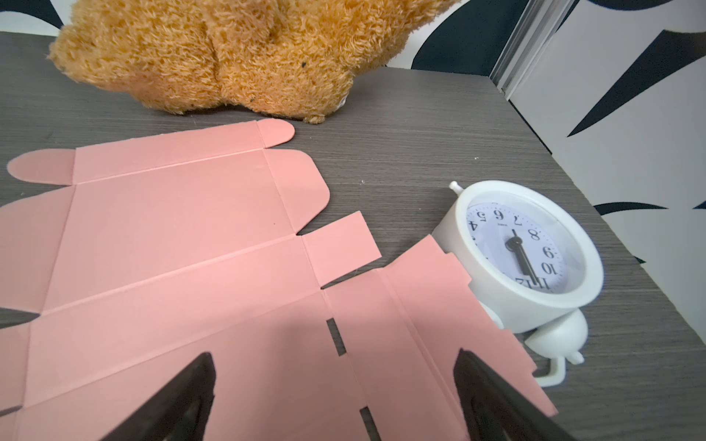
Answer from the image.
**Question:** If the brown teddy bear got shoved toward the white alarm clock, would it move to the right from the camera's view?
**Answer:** yes

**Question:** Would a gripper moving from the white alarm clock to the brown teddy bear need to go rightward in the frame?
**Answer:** no

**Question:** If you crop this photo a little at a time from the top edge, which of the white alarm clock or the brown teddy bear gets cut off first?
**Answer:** the brown teddy bear

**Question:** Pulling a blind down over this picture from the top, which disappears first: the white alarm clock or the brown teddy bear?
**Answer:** the brown teddy bear

